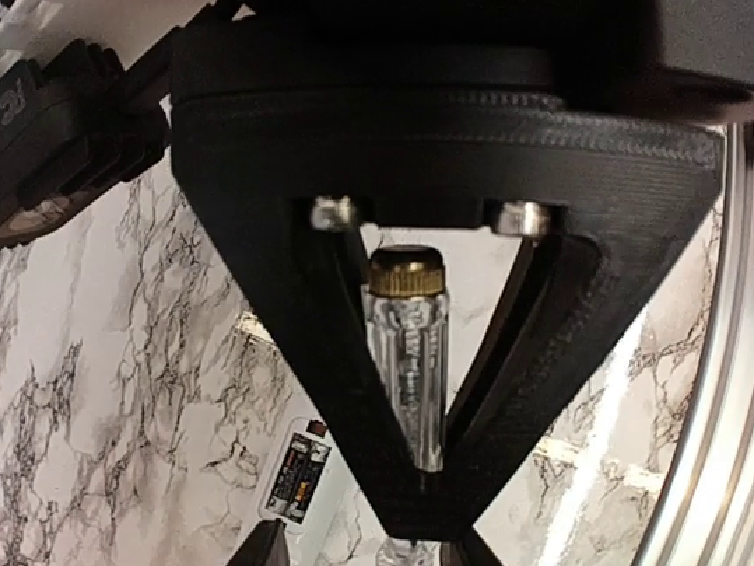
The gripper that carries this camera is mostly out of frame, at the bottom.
Determine whether the brass cap @ (400, 271) is within 9 centimeters of the end-effector fingertips. Answer yes or no. Answer: Yes
